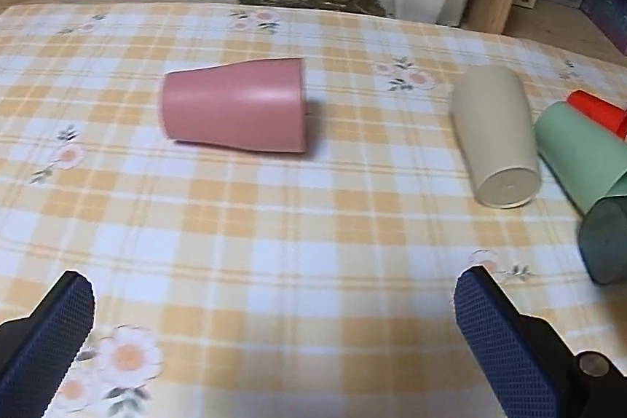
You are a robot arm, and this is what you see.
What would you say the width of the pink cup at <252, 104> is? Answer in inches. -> 2.4
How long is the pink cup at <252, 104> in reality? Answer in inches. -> 4.2
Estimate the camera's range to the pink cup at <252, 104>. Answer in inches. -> 12.1
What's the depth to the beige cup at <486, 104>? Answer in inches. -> 12.8
